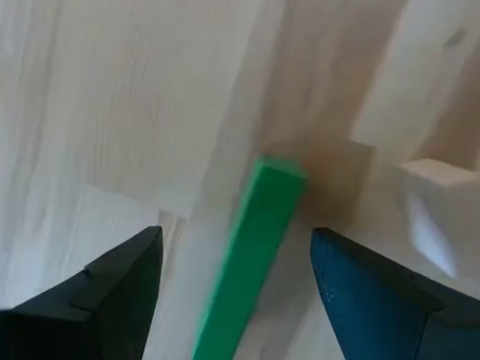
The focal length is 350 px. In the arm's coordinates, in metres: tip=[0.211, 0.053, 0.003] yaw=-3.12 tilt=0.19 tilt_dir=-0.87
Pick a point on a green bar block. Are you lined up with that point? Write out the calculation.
Green bar block: pixel (269, 202)
Spot straight below the gripper: (244, 236)
Gap right in the picture ≈ 0.008 m
Gap up in the picture ≈ 0.013 m
Picture right, in the arm's axes = (cos(yaw), sin(yaw)) = (cos(-3.12), sin(-3.12)) = (-1.000, -0.022)
Picture up, in the arm's axes = (-sin(yaw), cos(yaw)) = (0.022, -1.000)
Move = gap right * picture right + gap up * picture up = 0.008 * (-1.000, -0.022) + 0.013 * (0.022, -1.000) = (-0.008, -0.013) m
New position = tip + move = (0.211, 0.053) + (-0.008, -0.013) = (0.203, 0.040) m
Distance to move = sqrt((-0.008)^2 + (-0.013)^2) = 0.015 m
Lined up (within 0.02 m)? 0.015 < 0.02, so yes
